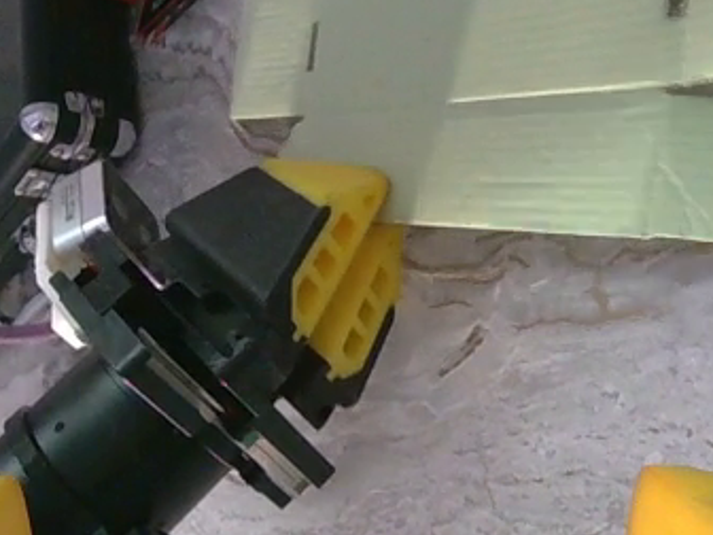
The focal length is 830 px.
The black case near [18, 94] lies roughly 39.5 centimetres from the fingertips.
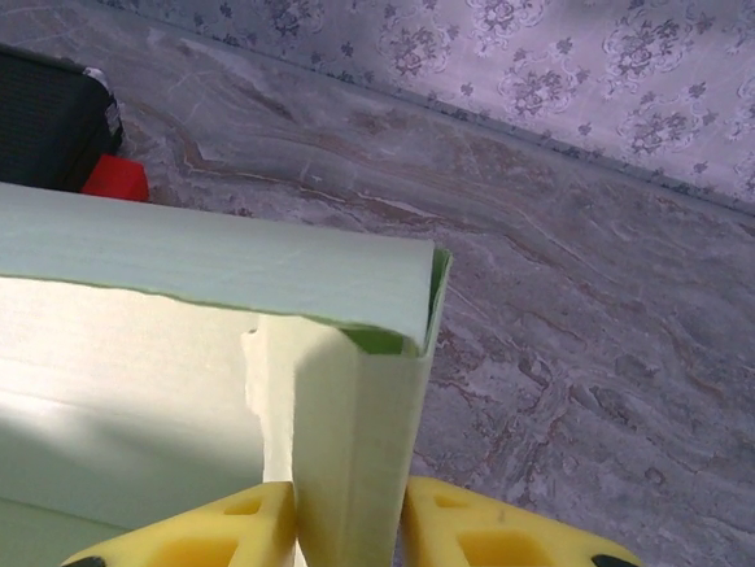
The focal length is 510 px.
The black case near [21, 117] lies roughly 32.9 centimetres from the fingertips.
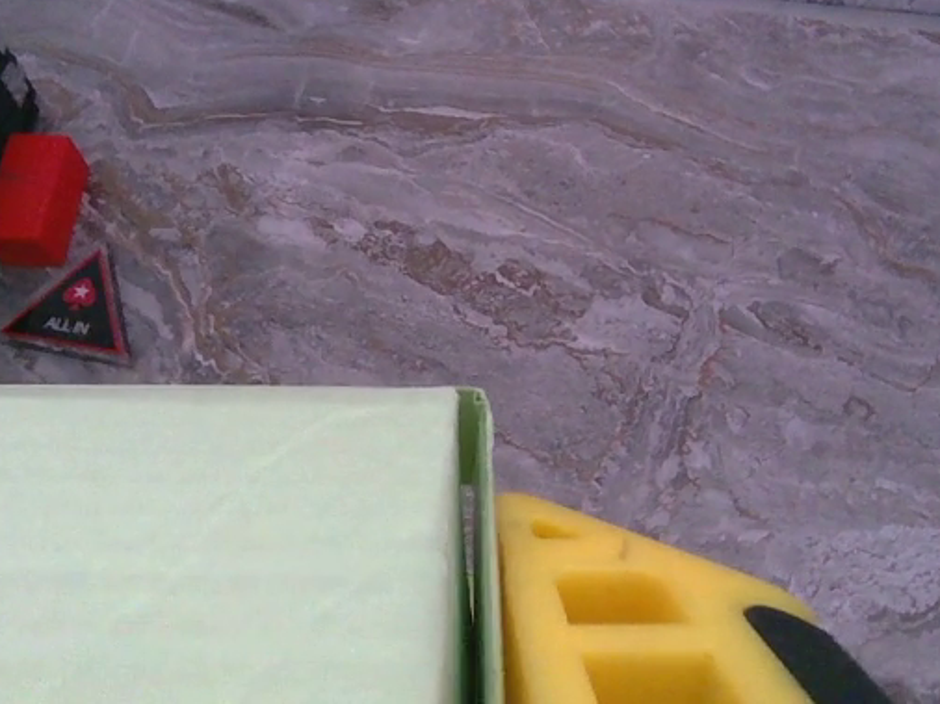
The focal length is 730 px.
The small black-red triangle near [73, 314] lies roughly 30.5 centimetres from the fingertips.
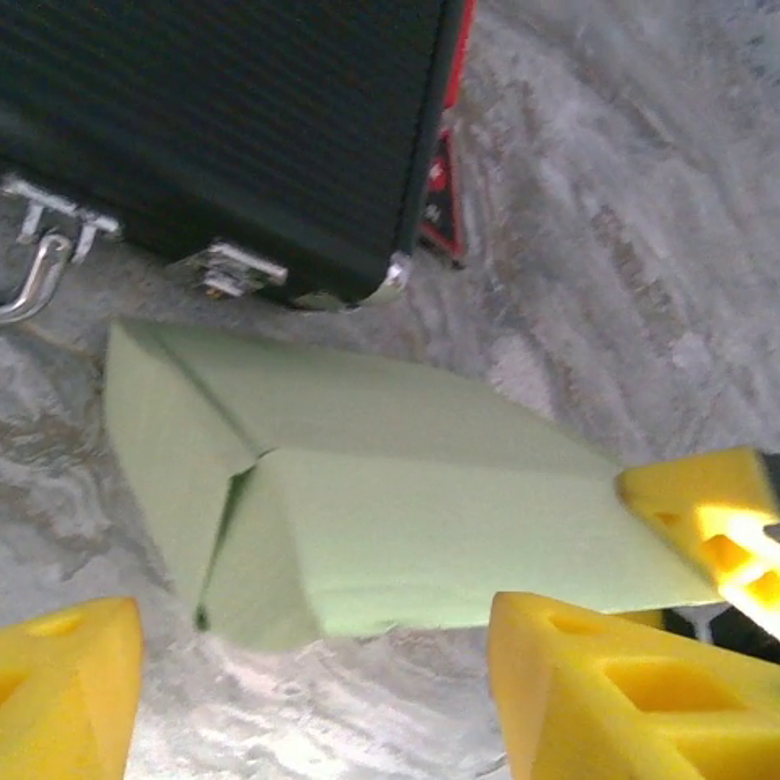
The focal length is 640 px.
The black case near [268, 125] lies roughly 13.6 centimetres from the fingertips.
